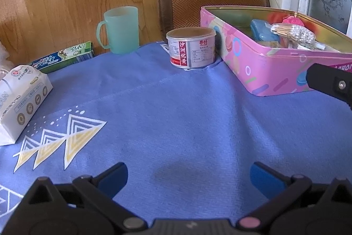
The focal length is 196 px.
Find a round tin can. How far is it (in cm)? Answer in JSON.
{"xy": [191, 47], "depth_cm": 28.1}
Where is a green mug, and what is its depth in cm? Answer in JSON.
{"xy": [119, 29], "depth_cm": 36.1}
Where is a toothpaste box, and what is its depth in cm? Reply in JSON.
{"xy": [63, 57], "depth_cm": 37.0}
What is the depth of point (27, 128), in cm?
20.7
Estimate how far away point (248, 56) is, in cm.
22.7
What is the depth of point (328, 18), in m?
0.444
